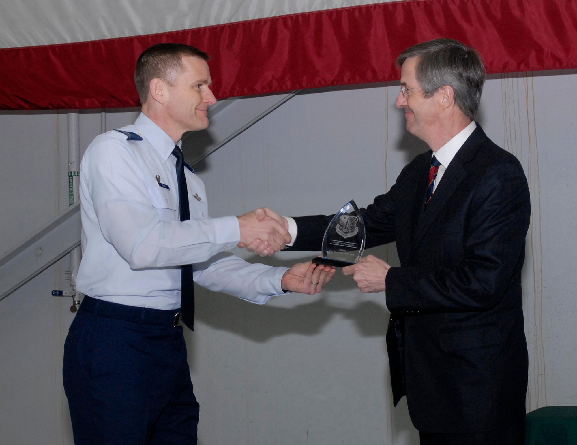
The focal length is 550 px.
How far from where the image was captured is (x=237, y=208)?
344 cm

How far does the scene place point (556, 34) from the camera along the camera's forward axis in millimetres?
2428

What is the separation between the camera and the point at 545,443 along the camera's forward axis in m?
2.21

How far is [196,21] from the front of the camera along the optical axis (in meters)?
2.82

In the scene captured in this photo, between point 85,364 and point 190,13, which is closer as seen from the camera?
point 85,364

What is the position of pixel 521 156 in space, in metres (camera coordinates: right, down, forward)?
(1.28, -0.36, 3.00)

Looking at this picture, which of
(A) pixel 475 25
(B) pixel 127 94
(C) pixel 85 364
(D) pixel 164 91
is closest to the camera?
(C) pixel 85 364

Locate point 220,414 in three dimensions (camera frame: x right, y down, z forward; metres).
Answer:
(-0.43, 1.22, 3.45)

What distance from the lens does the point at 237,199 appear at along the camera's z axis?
135 inches

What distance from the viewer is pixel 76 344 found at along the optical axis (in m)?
1.79

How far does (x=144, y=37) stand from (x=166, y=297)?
1611 millimetres

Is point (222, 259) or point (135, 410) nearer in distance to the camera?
point (135, 410)

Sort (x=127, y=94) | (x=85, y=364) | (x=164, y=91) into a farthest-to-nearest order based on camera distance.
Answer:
(x=127, y=94) > (x=164, y=91) > (x=85, y=364)

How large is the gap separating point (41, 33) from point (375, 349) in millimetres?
2617

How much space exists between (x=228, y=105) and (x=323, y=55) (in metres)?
0.75

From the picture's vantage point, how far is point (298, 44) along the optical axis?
272cm

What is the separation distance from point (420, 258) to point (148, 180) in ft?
3.20

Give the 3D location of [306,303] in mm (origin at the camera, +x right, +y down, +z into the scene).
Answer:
(112, 495, 3344)

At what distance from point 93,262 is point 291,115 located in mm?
1826

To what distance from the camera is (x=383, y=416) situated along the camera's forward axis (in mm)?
3195

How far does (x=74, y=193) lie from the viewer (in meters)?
3.51

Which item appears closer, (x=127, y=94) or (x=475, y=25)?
(x=475, y=25)

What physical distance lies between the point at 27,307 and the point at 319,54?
8.29 ft
